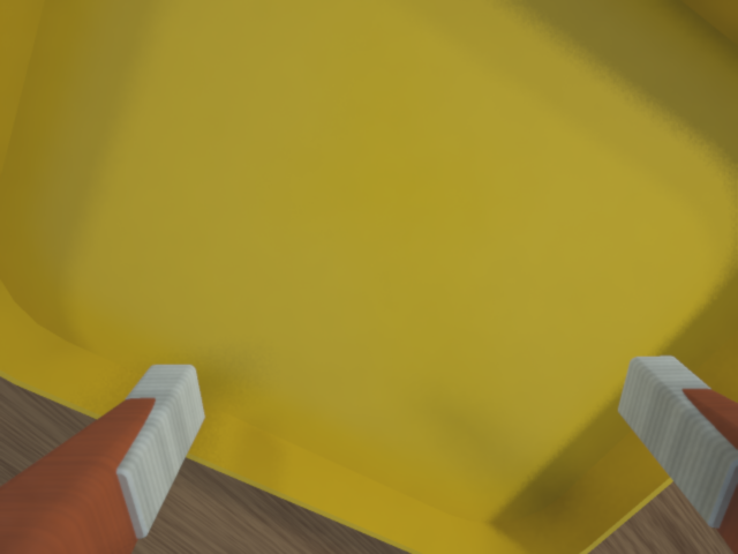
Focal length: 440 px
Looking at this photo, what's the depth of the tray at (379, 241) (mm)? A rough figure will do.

167 mm

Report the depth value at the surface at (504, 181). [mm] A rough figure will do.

157 mm

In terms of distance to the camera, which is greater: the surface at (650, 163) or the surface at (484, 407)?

the surface at (484, 407)

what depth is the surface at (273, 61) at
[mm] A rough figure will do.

144 mm

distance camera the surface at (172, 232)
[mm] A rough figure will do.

167 mm

